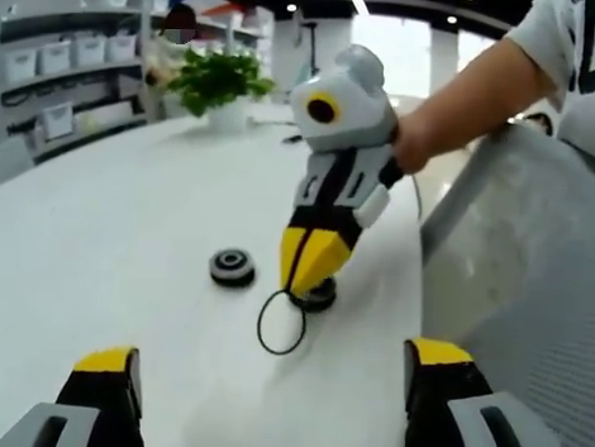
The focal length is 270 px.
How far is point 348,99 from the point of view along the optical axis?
0.181m

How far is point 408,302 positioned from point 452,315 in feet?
0.192

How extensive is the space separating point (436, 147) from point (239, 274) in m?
0.237

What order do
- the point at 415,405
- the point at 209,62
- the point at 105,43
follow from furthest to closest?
1. the point at 105,43
2. the point at 209,62
3. the point at 415,405

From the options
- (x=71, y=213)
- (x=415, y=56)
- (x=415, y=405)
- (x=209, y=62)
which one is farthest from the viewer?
(x=415, y=56)

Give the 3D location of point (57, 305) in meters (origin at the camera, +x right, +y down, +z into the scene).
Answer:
(-0.237, 0.084, 0.180)

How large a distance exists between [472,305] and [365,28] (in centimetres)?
550.9

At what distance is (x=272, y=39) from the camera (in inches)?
165.72

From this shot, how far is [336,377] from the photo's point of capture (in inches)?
6.55

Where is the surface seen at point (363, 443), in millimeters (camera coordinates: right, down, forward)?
(46, 135, 122)

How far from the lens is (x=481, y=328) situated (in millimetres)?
185

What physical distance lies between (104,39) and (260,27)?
9.793 ft

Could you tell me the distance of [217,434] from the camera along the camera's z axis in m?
0.121

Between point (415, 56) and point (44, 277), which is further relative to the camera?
point (415, 56)

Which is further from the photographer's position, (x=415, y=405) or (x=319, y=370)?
(x=319, y=370)

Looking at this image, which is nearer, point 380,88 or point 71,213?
point 380,88

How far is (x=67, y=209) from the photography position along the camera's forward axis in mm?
351

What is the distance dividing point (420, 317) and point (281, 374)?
13.4 centimetres

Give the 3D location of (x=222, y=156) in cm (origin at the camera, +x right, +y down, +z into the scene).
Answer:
(-17.5, -15.8, 60.1)

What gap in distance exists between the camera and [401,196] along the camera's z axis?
0.443 metres

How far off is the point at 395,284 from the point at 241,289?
15.2cm

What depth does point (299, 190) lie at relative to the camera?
23.1 centimetres

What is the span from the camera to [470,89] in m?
0.233
